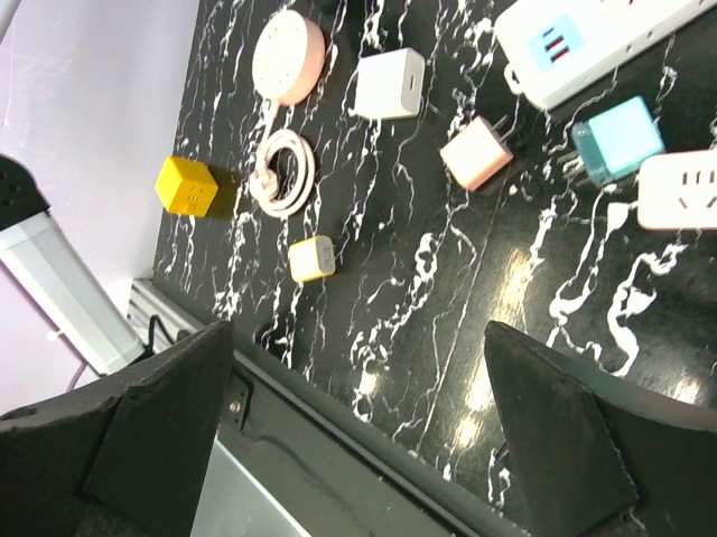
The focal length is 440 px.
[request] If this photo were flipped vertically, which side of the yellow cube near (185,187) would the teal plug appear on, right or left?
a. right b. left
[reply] a. right
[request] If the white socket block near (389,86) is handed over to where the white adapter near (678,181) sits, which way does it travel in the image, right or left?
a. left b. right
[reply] b. right
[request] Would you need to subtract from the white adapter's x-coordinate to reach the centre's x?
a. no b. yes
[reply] b. yes
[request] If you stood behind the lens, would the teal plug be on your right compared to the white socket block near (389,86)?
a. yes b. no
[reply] a. yes
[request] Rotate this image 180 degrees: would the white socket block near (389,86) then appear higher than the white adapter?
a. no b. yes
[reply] a. no
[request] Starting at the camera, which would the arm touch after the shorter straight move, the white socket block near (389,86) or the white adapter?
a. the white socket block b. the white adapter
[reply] b. the white adapter
